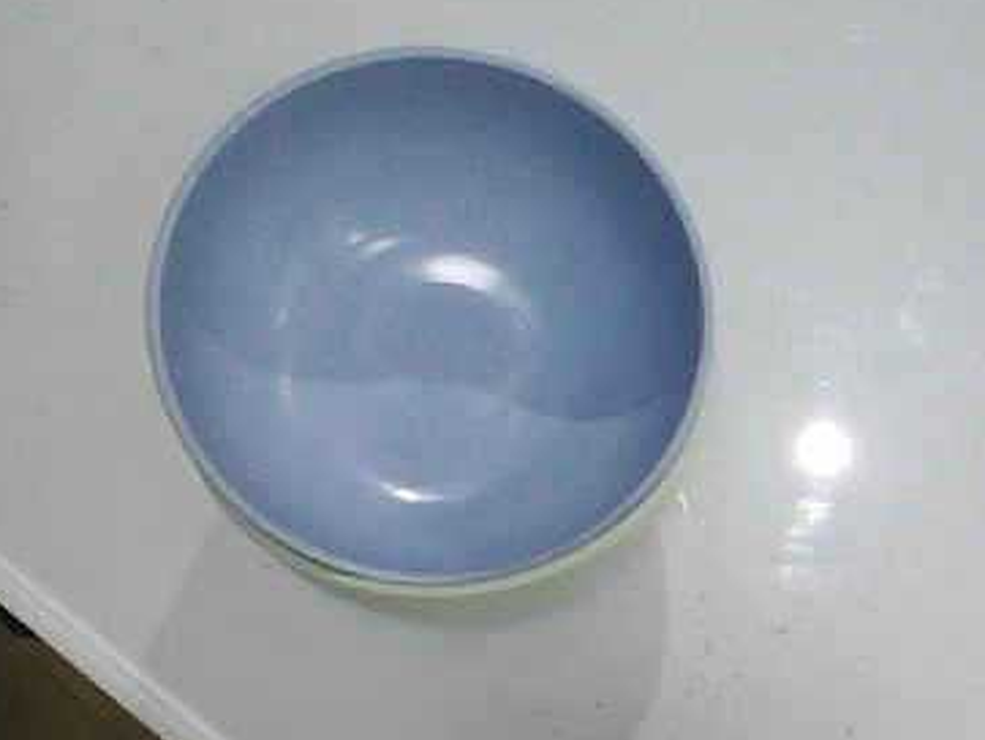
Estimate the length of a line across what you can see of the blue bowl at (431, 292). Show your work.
Physical size ≈ 13.4 cm
Edge pixels: (151, 319), (706, 319)
Size in pixels = 706 − 151 = 555 px
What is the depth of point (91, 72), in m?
0.47
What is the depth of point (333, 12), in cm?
47.6
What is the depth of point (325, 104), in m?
0.34
